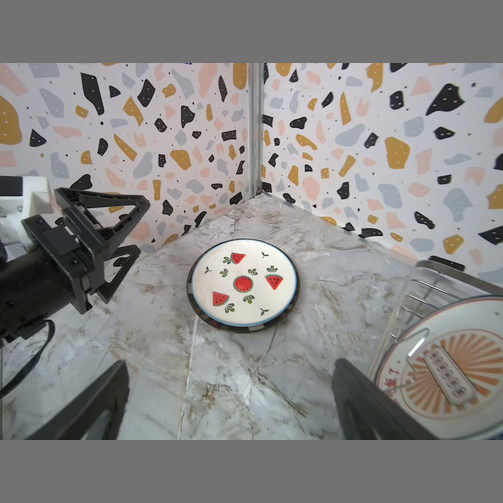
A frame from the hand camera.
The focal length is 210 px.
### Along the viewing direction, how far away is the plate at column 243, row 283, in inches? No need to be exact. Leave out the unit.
17

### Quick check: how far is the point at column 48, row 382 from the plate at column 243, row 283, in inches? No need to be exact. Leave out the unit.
14

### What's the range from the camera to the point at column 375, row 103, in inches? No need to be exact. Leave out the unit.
17

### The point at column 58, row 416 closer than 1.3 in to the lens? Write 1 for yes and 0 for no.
0

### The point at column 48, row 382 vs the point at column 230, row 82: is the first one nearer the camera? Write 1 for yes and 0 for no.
1

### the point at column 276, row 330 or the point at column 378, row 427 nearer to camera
point at column 378, row 427

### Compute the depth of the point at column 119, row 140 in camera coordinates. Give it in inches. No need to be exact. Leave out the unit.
17

